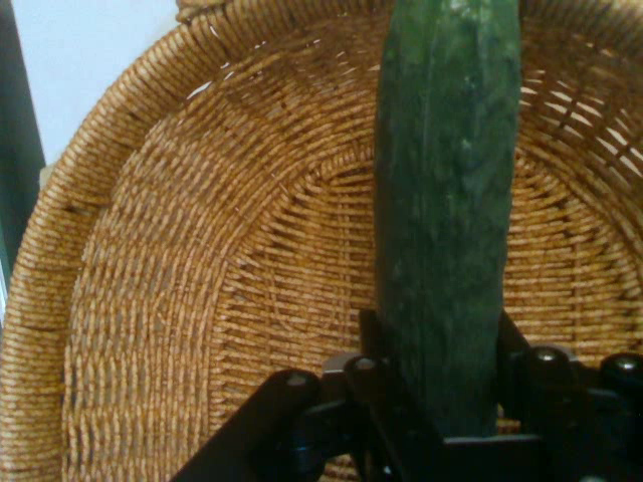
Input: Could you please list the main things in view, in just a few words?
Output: Cucumber, woven basket, black gripper
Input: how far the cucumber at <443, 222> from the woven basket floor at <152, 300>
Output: 5.9 inches
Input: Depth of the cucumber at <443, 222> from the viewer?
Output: 5.6 inches
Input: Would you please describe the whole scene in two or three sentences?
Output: A black gripper at the bottom of the view is around a dark green cucumber. Behind it is a round, golden-brown woven basket that fills most of the picture. A plain white area is visible at the top left.
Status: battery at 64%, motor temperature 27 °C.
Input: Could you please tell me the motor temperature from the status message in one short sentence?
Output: The motor temperature is 27 °C.
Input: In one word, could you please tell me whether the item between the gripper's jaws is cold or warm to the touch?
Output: Unknown
